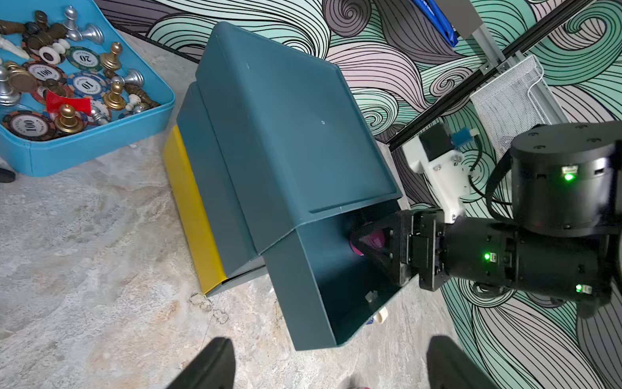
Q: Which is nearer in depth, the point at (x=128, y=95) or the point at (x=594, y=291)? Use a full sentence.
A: Weighing the point at (x=128, y=95) against the point at (x=594, y=291) for camera distance, the nearer is the point at (x=594, y=291).
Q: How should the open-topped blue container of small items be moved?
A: It should be kept level and supported from beneath so that its contents do not spill.
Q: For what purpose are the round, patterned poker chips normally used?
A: They are normally used to represent money when placing bets in card games.
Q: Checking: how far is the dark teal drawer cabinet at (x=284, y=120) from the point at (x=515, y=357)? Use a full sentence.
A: Between the dark teal drawer cabinet at (x=284, y=120) and the point at (x=515, y=357), the distance is 77.3 centimeters.
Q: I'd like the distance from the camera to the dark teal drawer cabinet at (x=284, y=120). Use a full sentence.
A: The image puts the dark teal drawer cabinet at (x=284, y=120) at a depth of 25.4 centimeters.
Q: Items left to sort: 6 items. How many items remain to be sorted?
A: There are 6 items left to sort.
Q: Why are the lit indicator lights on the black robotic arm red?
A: They are green, not red.
